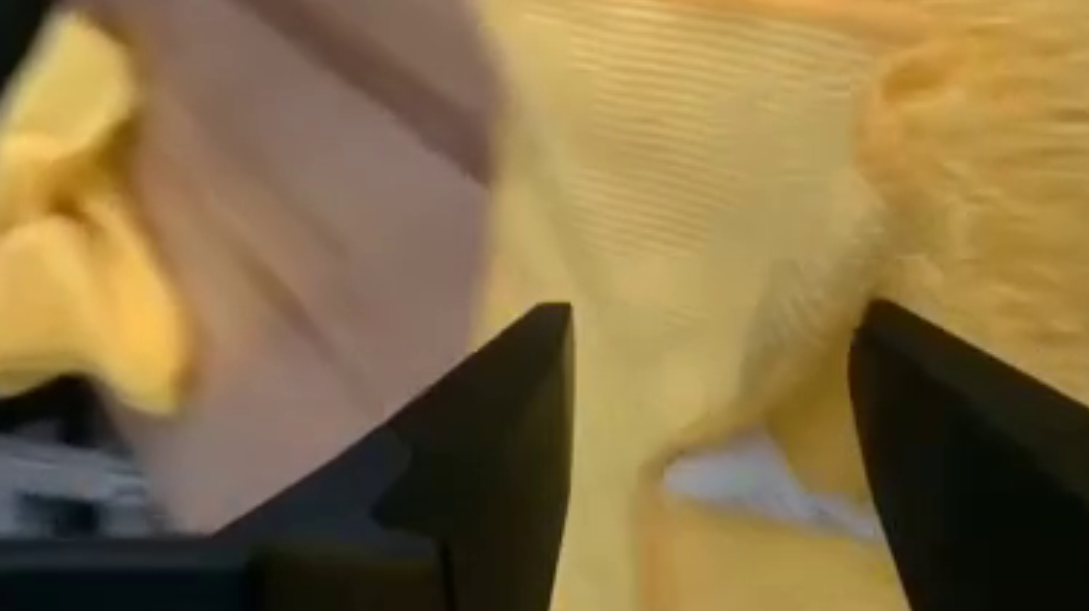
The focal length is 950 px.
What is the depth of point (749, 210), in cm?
15.9
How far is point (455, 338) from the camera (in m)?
0.24
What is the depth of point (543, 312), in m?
0.10
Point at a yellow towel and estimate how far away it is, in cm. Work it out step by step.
Position in the image: (45, 304)
Edge pixels: (43, 379), (83, 18)
Apparent size = √((83 − 43)² + (379 − 18)²) = 363 px
Physical size ≈ 16.6 cm
Depth = focal length × physical size / apparent size = 950 × 16.6 / 363 = 43.4 cm
